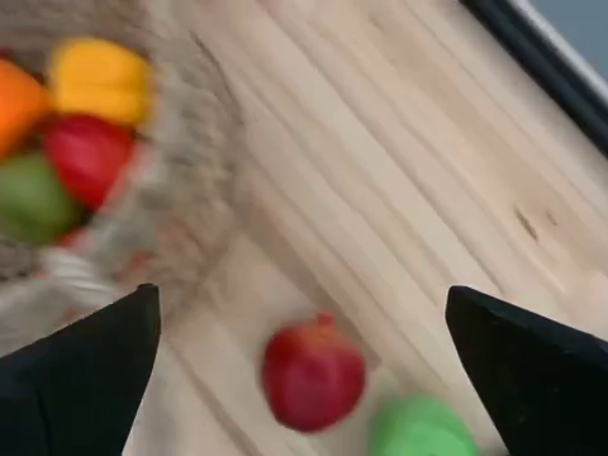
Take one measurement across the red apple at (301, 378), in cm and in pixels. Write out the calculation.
True size ≈ 7.8 cm
Edges: (264, 392), (363, 356)
Size in the image = sqrt((363 - 264)^2 + (392 - 356)^2) = 105 px
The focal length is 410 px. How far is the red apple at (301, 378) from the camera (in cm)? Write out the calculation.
Distance from the camera = focal length * true size / size in the image = 410 * 7.8 / 105 = 30.5 cm
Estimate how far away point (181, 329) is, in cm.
36.6
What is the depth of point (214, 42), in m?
0.38
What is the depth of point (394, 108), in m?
0.36
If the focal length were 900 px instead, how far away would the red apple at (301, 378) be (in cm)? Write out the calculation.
Distance from the camera = focal length * true size / size in the image = 900 * 7.8 / 105 = 66.9 cm
